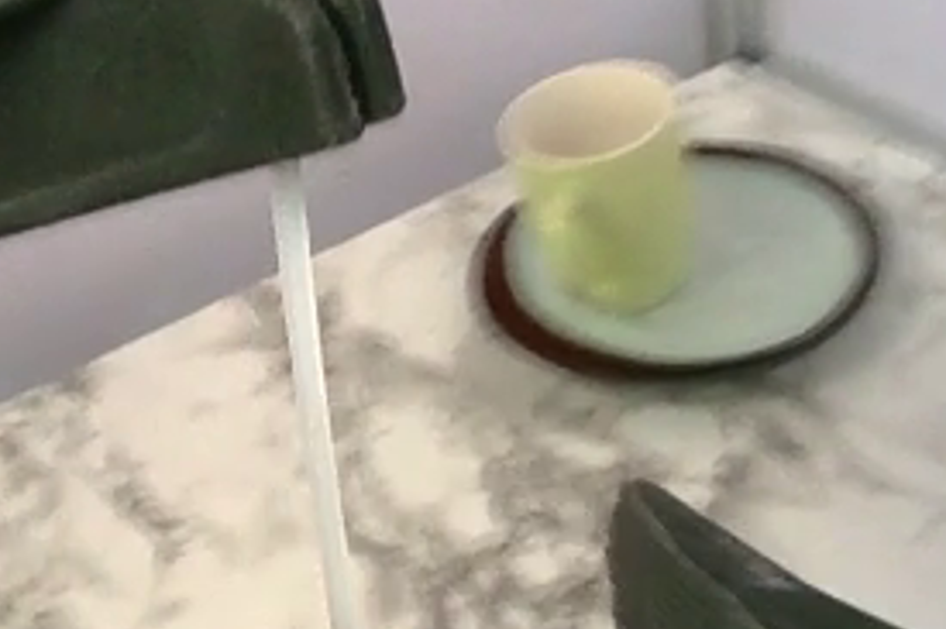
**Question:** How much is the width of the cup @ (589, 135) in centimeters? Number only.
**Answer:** 7.8

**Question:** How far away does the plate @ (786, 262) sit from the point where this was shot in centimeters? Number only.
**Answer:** 66.4

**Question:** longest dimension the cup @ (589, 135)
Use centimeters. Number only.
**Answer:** 11.9

